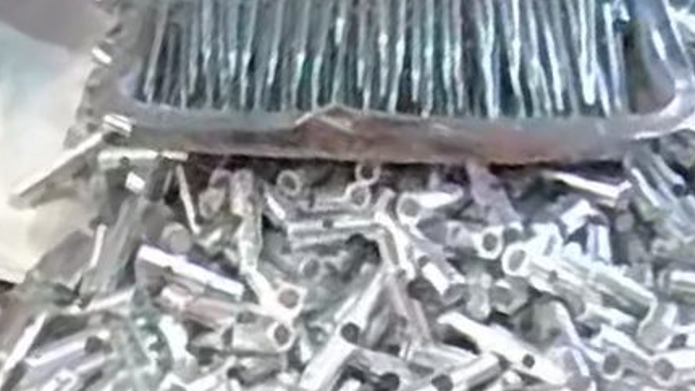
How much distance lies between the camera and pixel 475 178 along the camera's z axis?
1.641 feet

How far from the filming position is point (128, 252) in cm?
51.6

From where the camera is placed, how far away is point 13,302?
52.4cm

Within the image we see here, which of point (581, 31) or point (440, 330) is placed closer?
point (440, 330)

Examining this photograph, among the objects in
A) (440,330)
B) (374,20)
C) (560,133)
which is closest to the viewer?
(440,330)

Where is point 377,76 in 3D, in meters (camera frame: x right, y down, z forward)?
(0.013, -0.054, 0.549)

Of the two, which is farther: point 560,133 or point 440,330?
point 560,133

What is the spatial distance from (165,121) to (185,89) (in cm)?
4.2

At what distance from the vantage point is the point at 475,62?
55.1 centimetres

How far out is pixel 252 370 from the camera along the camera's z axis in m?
0.455

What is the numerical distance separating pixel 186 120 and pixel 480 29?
0.144m

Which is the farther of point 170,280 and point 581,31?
point 581,31

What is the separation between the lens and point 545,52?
55.4 centimetres

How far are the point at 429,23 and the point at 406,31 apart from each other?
11 millimetres

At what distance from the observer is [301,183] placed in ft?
1.704

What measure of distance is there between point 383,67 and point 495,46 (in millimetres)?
51

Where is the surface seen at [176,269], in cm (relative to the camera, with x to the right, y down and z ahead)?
(-7.0, 3.0, 49.6)

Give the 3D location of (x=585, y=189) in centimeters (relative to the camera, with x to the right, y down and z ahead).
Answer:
(9.9, -0.2, 51.1)

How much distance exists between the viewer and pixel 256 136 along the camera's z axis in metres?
0.499

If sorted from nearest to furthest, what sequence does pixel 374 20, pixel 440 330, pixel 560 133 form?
pixel 440 330, pixel 560 133, pixel 374 20

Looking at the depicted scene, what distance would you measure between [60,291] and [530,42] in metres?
0.239

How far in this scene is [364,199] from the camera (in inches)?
19.29

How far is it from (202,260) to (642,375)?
181 millimetres
